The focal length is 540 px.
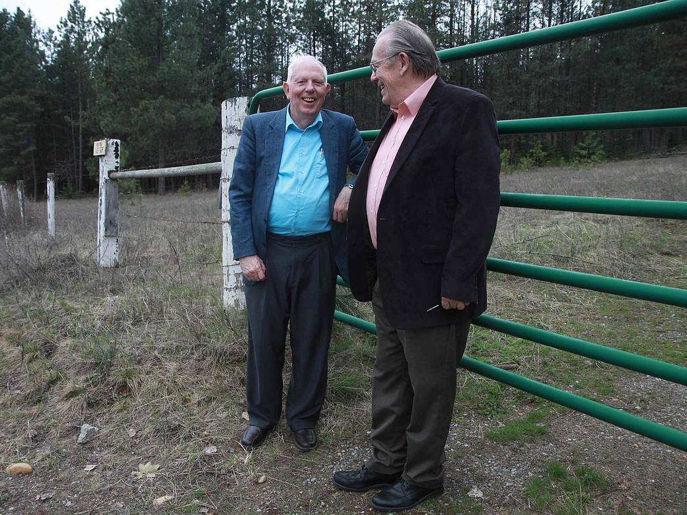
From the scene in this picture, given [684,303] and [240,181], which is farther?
[240,181]

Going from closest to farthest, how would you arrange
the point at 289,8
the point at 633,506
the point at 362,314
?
the point at 633,506 < the point at 362,314 < the point at 289,8

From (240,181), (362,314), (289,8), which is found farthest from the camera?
(289,8)

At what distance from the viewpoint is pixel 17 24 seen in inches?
1328

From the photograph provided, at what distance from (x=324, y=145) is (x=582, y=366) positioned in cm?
212

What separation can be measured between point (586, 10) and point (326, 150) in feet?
80.0

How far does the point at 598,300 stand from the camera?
14.6ft

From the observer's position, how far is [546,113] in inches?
418

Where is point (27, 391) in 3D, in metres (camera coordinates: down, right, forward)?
(0.86, -2.01, 3.47)

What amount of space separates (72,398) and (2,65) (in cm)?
3587

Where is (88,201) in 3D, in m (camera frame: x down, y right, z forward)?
(-2.68, -12.20, 26.08)

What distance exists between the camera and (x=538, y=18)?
27.2 metres

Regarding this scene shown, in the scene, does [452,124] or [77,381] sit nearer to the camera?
[452,124]

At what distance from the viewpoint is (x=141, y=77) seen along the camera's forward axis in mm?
26395

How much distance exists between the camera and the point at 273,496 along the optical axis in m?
2.48

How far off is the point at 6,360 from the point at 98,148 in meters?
2.90

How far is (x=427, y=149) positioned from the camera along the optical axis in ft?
6.54

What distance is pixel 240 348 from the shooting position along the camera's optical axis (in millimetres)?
3554

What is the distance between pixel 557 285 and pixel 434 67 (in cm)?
330

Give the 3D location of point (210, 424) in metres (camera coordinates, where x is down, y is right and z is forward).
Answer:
(0.93, -0.74, 3.02)

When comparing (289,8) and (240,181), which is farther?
(289,8)

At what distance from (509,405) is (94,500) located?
2.17 m

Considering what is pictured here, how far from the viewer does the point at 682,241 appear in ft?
18.8
